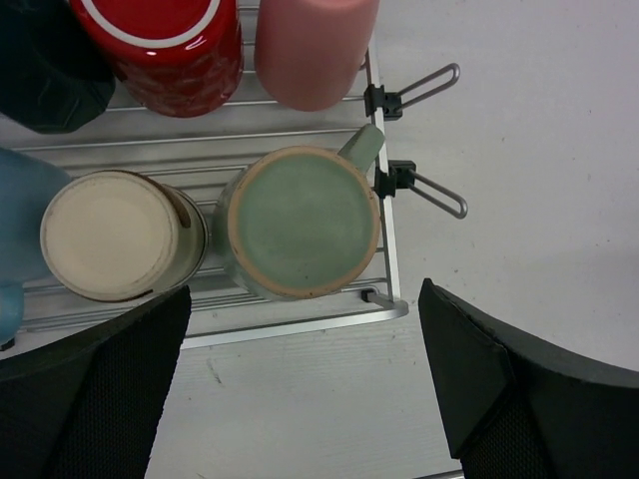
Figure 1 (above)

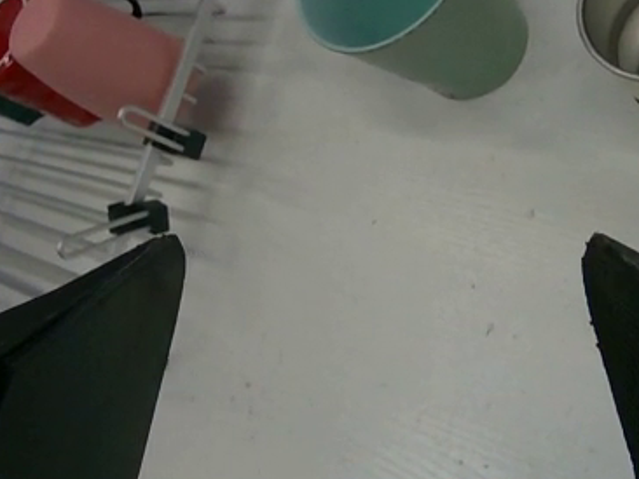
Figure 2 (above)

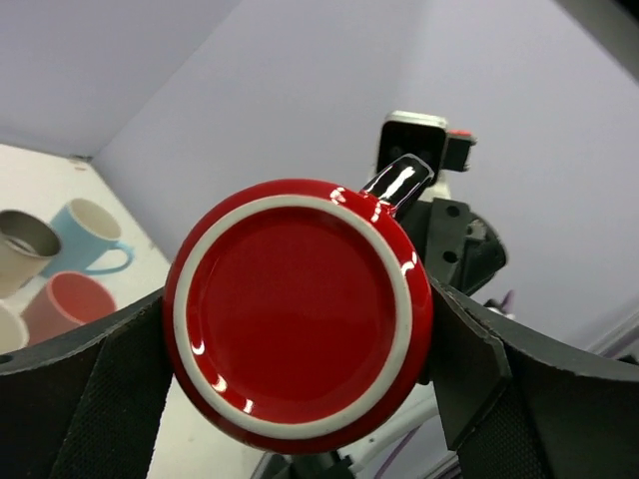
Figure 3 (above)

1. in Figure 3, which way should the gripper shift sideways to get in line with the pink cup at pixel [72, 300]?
left
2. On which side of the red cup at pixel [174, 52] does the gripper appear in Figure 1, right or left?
right
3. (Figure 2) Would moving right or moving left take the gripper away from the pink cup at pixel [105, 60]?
right
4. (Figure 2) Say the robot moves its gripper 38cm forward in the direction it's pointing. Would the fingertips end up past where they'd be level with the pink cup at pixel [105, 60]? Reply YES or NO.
YES
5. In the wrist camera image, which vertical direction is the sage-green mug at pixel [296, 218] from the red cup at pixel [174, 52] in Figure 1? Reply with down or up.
down
